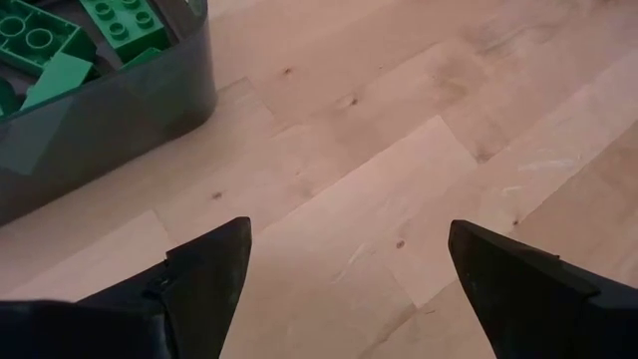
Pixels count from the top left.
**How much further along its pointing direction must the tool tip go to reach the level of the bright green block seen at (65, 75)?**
8.3 cm forward.

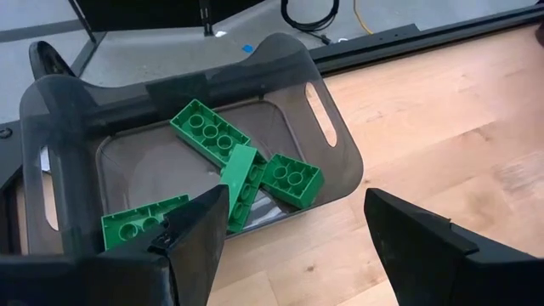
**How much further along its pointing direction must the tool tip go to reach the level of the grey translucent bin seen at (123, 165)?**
12.8 cm forward.

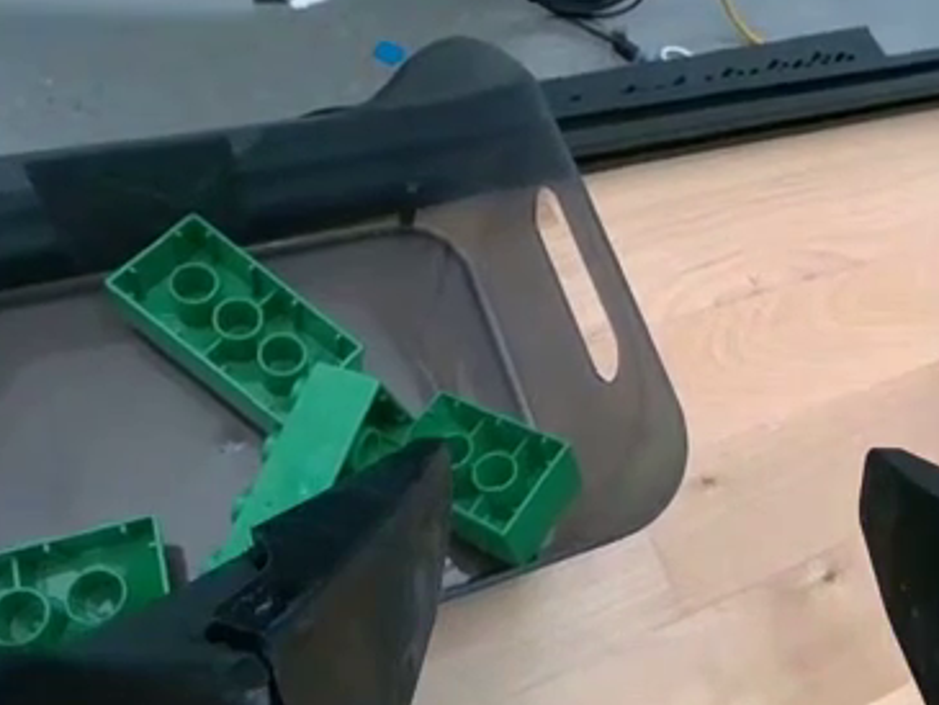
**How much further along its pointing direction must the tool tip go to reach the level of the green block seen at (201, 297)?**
14.1 cm forward.

